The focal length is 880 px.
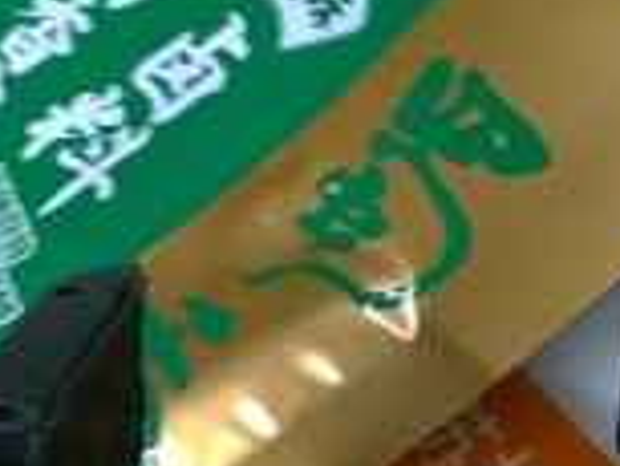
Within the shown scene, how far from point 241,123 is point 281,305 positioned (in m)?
0.038

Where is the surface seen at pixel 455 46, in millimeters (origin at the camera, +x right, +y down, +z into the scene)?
(23, -30, 142)

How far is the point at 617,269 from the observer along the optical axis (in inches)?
4.56

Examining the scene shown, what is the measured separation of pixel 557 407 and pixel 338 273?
38mm

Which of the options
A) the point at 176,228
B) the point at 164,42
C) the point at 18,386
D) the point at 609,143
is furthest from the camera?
the point at 164,42

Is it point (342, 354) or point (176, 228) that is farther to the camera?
point (176, 228)

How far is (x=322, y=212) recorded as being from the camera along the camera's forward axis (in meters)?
0.142

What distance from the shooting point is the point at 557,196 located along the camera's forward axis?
0.407ft

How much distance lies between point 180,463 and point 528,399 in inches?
2.07

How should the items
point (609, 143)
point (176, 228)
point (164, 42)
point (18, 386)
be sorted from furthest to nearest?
point (164, 42) → point (176, 228) → point (609, 143) → point (18, 386)

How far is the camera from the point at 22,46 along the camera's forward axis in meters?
0.192

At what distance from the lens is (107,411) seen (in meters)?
0.083

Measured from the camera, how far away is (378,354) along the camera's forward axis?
0.417ft

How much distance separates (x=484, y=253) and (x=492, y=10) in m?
0.041

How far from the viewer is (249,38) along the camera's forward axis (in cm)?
16.5

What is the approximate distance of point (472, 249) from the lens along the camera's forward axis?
0.419 feet

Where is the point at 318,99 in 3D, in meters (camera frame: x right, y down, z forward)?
(0.001, -0.023, 0.152)

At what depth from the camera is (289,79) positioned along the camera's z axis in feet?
0.513

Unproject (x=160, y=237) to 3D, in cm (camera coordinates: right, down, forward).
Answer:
(-2.6, 0.1, 15.3)

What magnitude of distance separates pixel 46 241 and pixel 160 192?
0.078 ft

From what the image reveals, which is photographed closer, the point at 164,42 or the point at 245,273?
the point at 245,273

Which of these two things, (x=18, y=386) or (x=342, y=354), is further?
(x=342, y=354)
